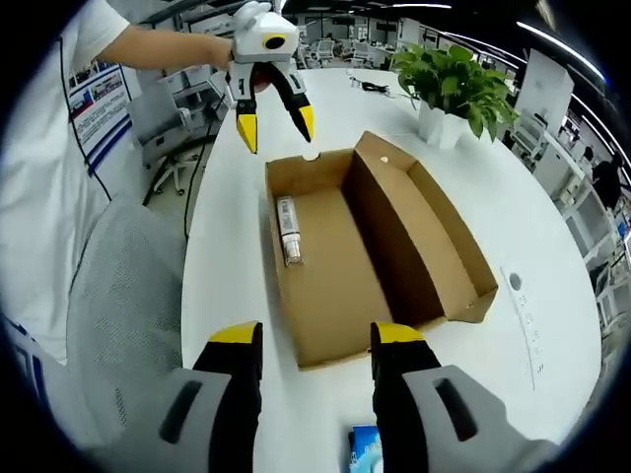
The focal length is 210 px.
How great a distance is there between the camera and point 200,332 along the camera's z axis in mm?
244

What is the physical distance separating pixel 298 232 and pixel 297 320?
0.420ft

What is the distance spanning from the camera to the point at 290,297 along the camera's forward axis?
0.905 ft

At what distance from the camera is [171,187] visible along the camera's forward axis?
155.6cm

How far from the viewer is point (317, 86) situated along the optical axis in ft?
2.801

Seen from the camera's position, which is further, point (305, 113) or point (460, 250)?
point (460, 250)

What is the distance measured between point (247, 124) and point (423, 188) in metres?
0.332

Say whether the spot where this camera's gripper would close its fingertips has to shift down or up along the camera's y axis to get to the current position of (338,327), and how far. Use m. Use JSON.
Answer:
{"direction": "down", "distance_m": 0.068}

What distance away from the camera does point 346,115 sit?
2.006 ft

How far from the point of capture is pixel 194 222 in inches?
14.32

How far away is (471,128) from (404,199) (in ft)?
1.142

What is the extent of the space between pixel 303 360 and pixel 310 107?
12.78 inches

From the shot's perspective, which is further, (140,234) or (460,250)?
(460,250)

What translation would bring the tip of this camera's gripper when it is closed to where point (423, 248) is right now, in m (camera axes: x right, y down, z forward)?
(0.116, -0.036, 0.098)

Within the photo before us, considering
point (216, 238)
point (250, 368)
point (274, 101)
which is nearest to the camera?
point (250, 368)

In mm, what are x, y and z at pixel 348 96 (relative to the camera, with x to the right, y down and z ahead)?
(137, -588, 748)

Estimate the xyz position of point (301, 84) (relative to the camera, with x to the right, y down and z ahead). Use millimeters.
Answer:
(-21, -201, 229)

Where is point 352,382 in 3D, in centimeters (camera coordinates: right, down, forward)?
(4.5, 18.9, 20.8)

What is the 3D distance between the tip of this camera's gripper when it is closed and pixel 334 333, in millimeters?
139

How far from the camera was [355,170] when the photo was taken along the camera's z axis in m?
0.340

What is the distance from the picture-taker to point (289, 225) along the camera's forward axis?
1.020 feet

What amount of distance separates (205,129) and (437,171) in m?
2.357

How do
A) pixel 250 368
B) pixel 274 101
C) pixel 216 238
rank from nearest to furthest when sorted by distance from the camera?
pixel 250 368
pixel 216 238
pixel 274 101

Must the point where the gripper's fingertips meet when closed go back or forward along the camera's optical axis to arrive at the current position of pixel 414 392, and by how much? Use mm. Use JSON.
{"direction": "back", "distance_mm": 83}

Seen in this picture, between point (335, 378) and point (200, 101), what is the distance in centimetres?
282.1

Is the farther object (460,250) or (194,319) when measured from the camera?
(460,250)

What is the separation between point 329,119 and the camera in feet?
1.946
